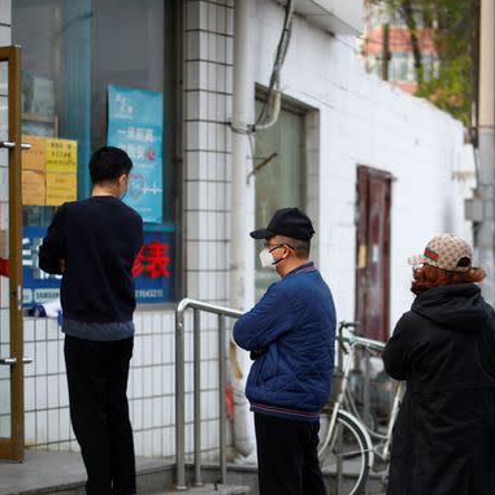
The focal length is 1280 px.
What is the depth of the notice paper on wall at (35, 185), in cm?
859.4
